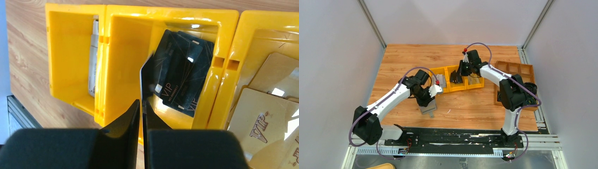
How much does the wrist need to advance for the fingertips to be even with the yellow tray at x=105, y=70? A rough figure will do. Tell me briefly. The yellow tray at x=105, y=70: 38 mm.
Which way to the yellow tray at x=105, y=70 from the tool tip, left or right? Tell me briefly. My answer: left.
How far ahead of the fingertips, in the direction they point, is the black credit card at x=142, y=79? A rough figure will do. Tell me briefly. About 48 mm, forward only.
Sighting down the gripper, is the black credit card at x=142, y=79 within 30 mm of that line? Yes
